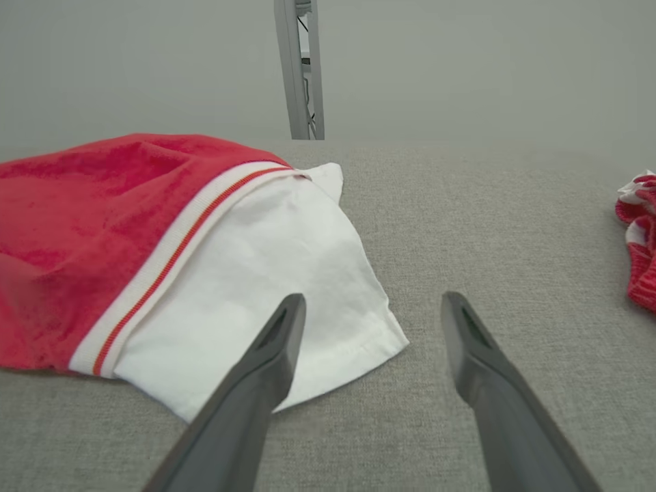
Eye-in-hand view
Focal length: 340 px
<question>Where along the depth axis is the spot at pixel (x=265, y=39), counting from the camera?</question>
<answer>57.8 cm</answer>
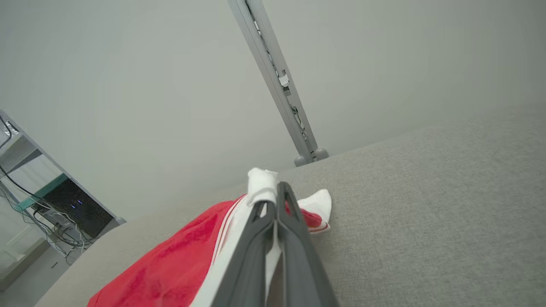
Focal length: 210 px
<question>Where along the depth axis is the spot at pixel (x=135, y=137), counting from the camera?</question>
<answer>73.3 cm</answer>
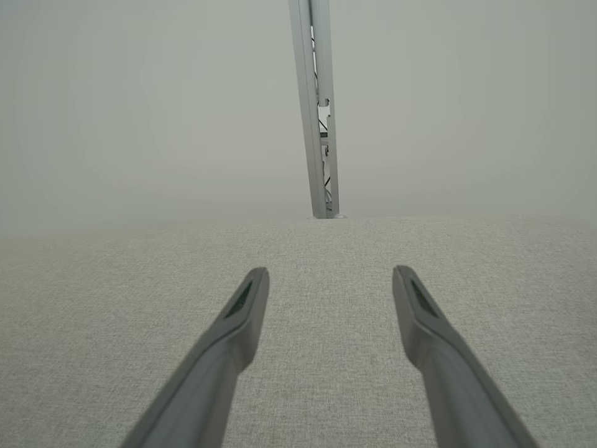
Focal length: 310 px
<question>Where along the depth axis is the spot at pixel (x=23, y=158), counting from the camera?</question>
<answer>78.4 cm</answer>
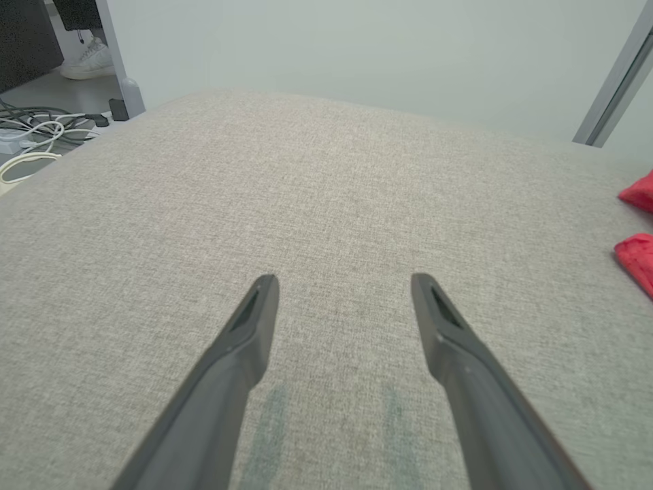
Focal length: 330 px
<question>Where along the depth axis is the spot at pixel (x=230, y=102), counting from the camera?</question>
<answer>38.0 cm</answer>
